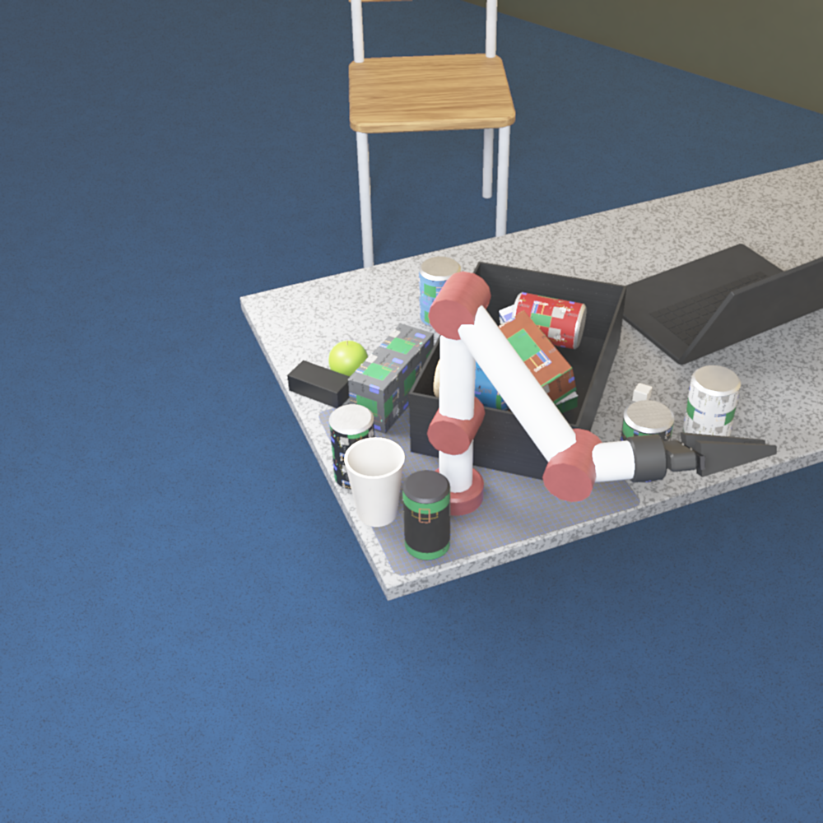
what is distance of the can at [554, 318] to the camera
About 1.85 m.

farther from camera: pixel [123, 742] or the box at [540, 356]?
Pixel [123, 742].

Are the camera and the laptop at [704, 288] separated by more than 4.4 m?
No.

Compute the depth of pixel [607, 359] in camera coordinates.
About 1.90 m.

Along the viewing direction, how far away is pixel [500, 297]?
About 2.06 m.

In terms of depth, which comes first from the camera: pixel [552, 588] or pixel [583, 365]?
Pixel [583, 365].

Depth estimate for pixel [418, 350], please.
About 1.88 m.

distance from camera to pixel [325, 806]?
About 2.05 m.

